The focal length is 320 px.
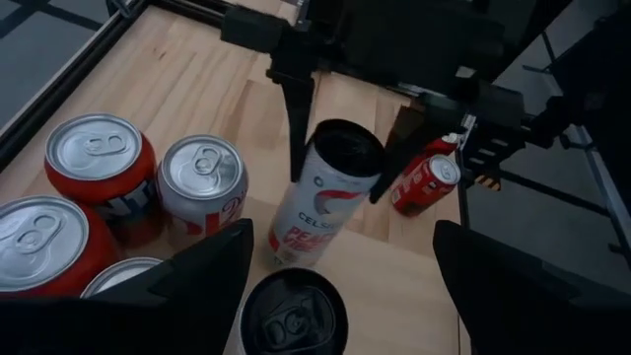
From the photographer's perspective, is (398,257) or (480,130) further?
(480,130)

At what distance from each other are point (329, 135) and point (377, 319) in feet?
0.701

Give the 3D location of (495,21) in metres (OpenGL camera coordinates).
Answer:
(0.073, 0.065, -0.130)

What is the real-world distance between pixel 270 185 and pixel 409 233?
0.258m

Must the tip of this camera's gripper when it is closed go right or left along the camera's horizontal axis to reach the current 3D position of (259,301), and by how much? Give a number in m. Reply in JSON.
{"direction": "left", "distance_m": 0.039}

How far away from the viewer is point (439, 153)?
54.3cm

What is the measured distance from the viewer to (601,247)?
197.6 cm

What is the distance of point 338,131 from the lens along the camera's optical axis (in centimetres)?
22.3

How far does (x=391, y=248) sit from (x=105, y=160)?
0.974ft

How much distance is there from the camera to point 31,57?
143.4 centimetres

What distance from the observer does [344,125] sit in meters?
0.228

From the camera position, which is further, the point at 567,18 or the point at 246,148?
the point at 567,18

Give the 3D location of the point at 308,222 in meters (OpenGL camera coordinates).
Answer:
(-0.007, -0.032, -0.241)

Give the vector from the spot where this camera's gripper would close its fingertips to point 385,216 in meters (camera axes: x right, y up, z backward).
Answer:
(0.110, -0.045, -0.459)

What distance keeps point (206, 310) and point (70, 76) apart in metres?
0.610

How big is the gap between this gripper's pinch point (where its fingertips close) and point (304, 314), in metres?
0.073

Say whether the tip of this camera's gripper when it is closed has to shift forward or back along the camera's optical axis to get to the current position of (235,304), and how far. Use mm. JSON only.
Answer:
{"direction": "back", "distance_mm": 20}

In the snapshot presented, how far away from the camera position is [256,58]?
0.673m

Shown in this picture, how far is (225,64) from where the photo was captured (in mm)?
639

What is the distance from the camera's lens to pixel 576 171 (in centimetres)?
229.7

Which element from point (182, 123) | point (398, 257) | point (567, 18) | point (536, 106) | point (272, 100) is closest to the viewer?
point (398, 257)

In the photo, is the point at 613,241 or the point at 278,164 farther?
the point at 613,241

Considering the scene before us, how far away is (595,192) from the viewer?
2224 millimetres

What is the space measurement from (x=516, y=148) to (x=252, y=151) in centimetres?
67.3

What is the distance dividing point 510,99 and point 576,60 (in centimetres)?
333.0

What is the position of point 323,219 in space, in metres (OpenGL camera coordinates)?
(0.005, -0.029, -0.235)

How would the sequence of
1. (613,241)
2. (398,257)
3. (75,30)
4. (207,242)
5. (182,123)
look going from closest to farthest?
1. (207,242)
2. (398,257)
3. (182,123)
4. (75,30)
5. (613,241)
